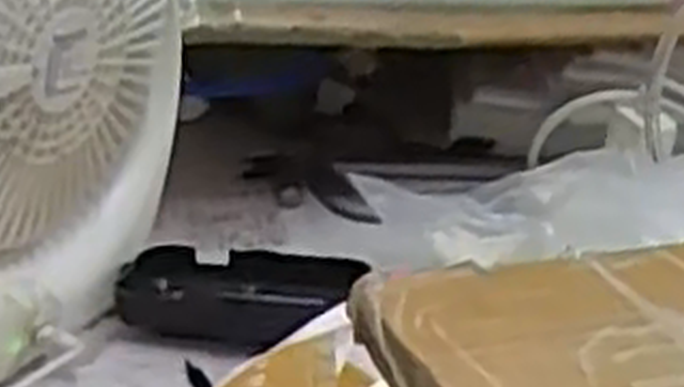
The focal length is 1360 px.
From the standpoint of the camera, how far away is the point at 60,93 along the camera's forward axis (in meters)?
0.571

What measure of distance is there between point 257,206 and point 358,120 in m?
0.161

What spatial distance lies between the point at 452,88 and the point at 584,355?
54.4 centimetres

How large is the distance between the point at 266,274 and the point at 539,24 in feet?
0.769

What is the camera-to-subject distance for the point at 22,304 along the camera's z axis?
0.581 metres

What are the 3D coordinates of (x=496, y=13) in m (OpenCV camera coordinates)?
(0.086, -0.100, 0.752)

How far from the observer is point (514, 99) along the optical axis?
89.8 cm

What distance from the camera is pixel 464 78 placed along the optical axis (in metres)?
0.877

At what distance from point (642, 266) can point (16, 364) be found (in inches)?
11.48

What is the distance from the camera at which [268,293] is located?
2.090 ft

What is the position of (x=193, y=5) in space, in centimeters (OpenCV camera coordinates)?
(-7.2, -9.2, 67.5)

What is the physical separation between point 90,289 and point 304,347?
0.530ft

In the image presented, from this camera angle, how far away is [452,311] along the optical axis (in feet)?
1.189

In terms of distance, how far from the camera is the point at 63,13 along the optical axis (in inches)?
21.92

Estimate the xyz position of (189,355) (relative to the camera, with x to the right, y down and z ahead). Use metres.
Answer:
(-0.066, 0.071, 0.618)

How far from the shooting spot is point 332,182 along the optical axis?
0.799 meters

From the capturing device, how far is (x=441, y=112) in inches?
34.88
